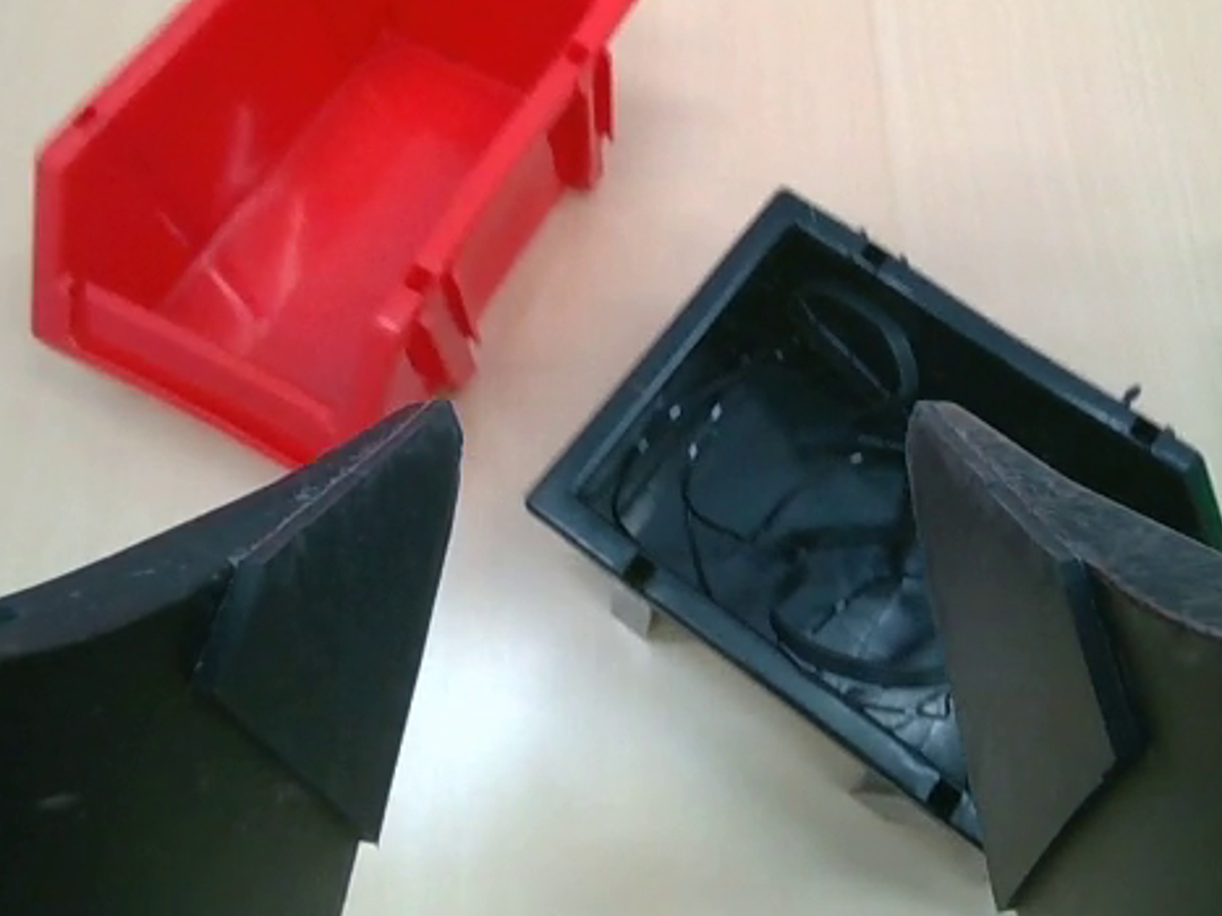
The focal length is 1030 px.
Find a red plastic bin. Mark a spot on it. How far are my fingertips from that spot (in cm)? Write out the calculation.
Where the fingertips would meet: pixel (681, 422), depth ≈ 14.9 cm
Red plastic bin: pixel (286, 210), depth ≈ 36.8 cm
Ahead = object depth - fingertip depth = 36.8 - 14.9 = 21.9 cm
Right of the fingertips ≈ -15.1 cm
Down from the fingertips ≈ -5.2 cm
Straight-line distance = sqrt(ahead^2 + right^2 + down^2) = sqrt(21.9^2 + (-15.1)^2 + (-5.2)^2) = 27.1 cm
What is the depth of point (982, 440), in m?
0.123
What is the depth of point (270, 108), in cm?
35.7
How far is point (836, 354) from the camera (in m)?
0.331
